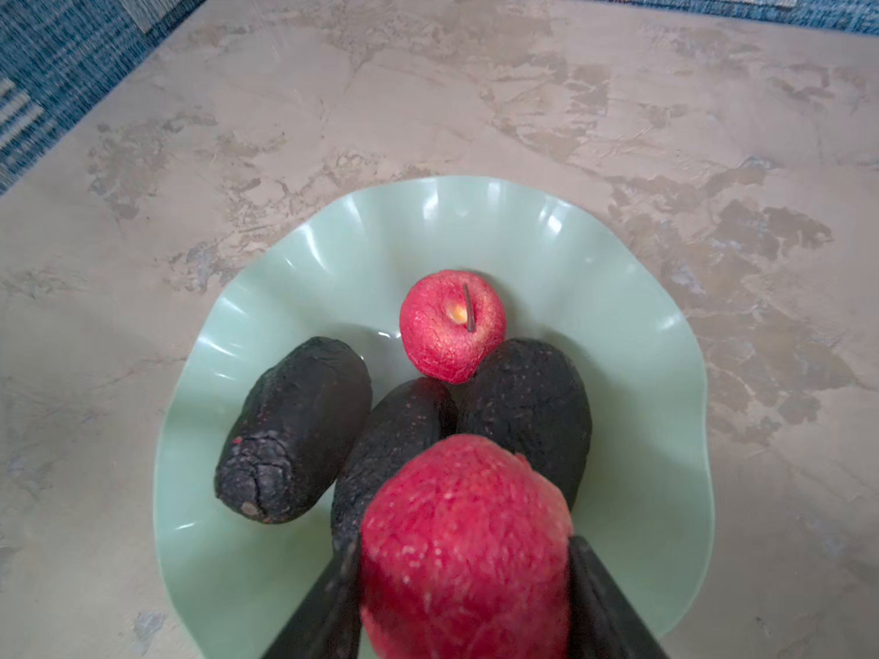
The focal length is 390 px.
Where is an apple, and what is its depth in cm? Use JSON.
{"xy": [453, 325], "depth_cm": 19.0}
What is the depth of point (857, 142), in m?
0.26
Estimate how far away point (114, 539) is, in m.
0.22
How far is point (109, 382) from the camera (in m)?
0.26
